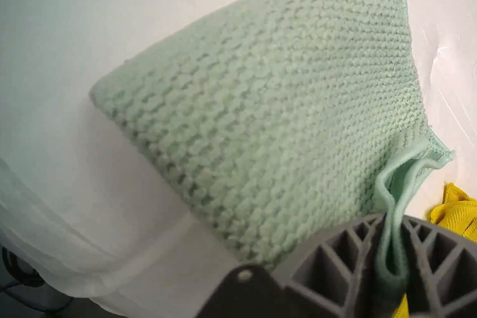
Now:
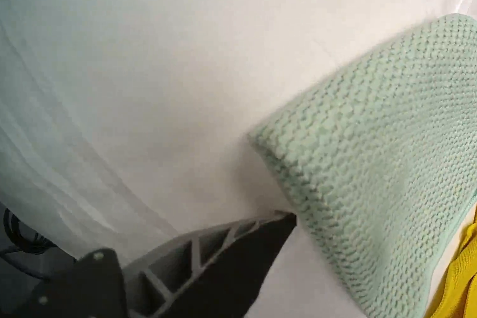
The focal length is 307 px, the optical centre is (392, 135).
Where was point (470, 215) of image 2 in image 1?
[433, 193]
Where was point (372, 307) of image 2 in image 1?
hidden
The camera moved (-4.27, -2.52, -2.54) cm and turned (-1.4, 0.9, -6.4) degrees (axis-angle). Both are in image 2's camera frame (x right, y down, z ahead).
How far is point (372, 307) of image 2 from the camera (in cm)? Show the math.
In image 1: hidden, so can't triangulate
Estimated depth ~ 15.3 cm
